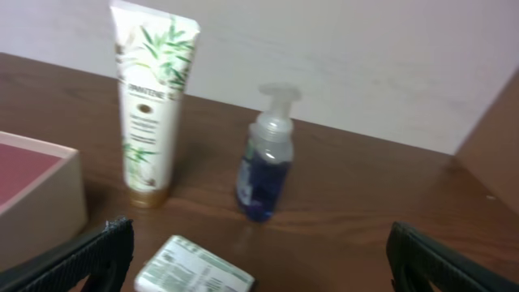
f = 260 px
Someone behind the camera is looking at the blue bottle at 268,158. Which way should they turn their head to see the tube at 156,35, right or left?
left

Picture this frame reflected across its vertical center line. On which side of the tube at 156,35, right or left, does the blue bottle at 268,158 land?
left

